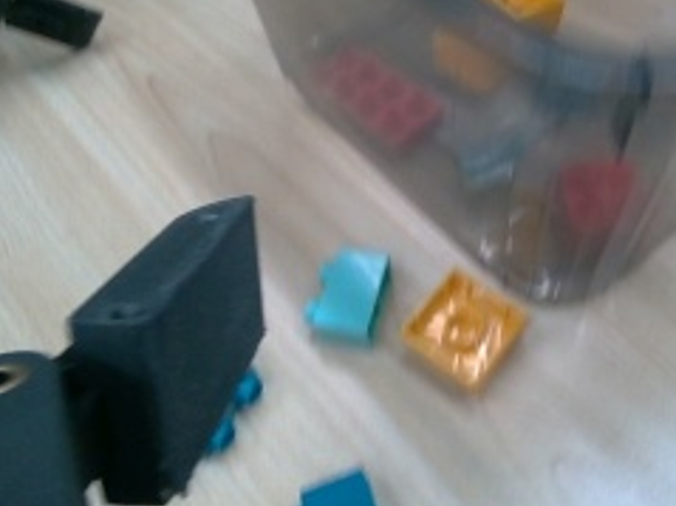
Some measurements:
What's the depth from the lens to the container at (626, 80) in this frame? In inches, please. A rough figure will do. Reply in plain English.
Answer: From the viewpoint of this photo, the container at (626, 80) is 4 in away.
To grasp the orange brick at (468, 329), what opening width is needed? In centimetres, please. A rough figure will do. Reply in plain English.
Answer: The width across the orange brick at (468, 329) works out to 3 cm.
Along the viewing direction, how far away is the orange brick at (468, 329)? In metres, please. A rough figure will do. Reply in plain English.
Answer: Looking through the camera, the orange brick at (468, 329) is about 0.21 m away.
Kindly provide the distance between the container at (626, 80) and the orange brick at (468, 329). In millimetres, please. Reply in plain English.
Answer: Going straight from the container at (626, 80) to the orange brick at (468, 329) covers 122 mm.
